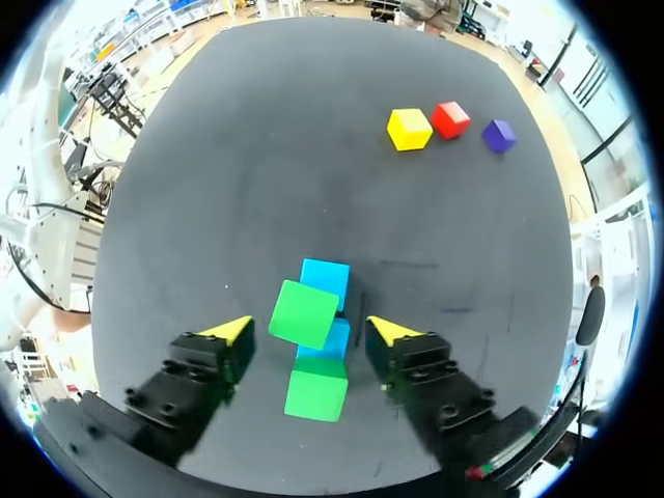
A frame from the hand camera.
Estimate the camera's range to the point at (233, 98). Close to 21.7 cm.
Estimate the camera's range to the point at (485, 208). Close to 17.2 cm.
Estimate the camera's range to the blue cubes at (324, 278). Close to 13.7 cm.
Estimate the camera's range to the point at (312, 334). Close to 10.3 cm.
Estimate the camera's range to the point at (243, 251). Close to 17.4 cm.
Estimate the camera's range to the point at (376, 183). Close to 18.1 cm.
